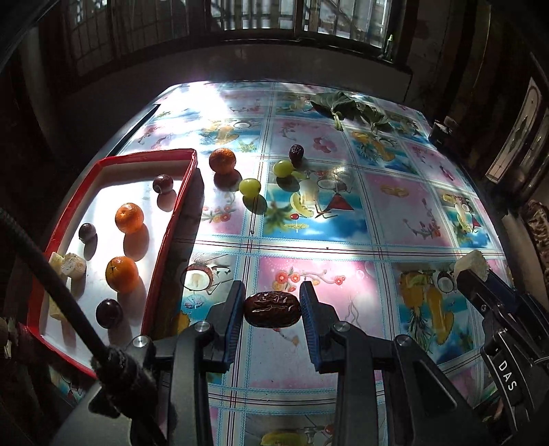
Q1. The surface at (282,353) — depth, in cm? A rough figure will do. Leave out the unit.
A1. 16

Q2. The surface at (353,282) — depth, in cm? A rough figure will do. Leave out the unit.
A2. 20

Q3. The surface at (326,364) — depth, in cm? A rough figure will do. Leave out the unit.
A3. 6

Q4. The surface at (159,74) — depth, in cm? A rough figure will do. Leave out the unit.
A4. 93

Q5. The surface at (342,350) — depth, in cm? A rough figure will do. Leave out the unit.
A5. 7

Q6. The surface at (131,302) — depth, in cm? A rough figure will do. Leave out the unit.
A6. 17

